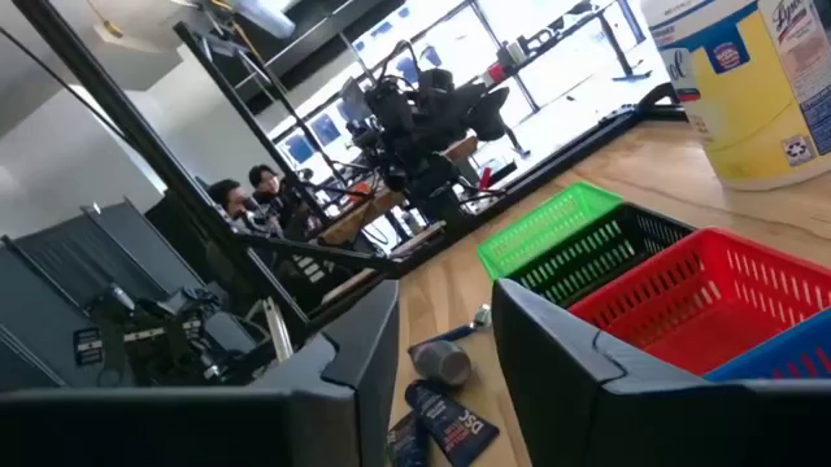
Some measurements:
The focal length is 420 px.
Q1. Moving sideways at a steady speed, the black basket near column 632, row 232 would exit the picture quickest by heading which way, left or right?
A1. right

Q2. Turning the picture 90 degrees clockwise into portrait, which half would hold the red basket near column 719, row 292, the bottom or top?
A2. bottom

